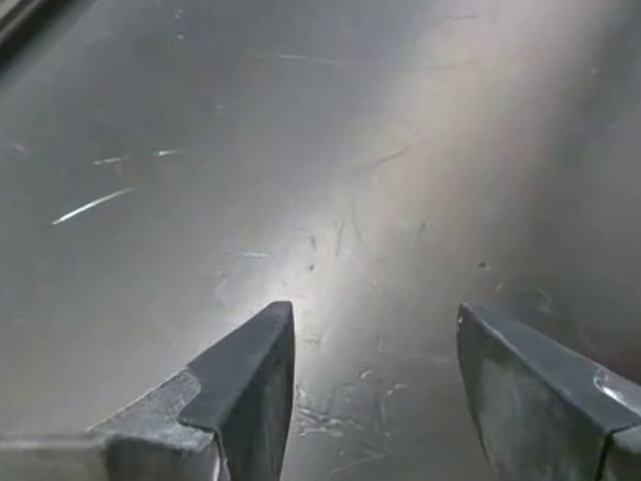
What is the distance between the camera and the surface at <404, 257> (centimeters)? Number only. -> 31.7
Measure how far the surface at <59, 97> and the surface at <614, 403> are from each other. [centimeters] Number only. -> 37.9
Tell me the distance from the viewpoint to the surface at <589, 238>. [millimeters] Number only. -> 319
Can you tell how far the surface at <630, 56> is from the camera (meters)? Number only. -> 0.354
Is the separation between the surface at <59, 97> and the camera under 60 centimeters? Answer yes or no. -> yes
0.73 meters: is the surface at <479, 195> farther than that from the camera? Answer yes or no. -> no
